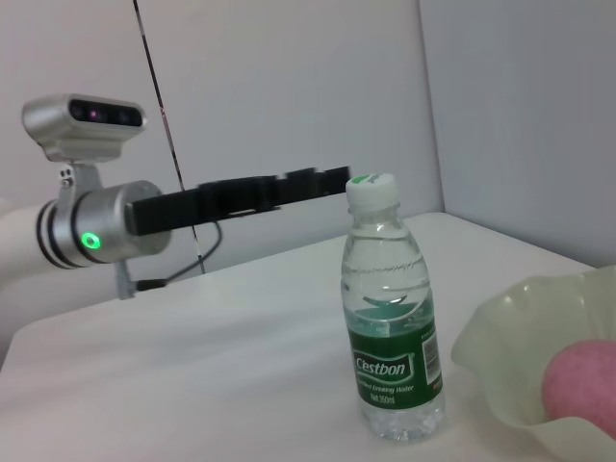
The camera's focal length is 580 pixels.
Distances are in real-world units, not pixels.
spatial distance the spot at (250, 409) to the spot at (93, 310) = 13.9 in
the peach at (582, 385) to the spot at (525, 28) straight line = 16.8 in
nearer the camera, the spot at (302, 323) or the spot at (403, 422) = the spot at (403, 422)
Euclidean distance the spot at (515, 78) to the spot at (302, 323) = 14.4 in
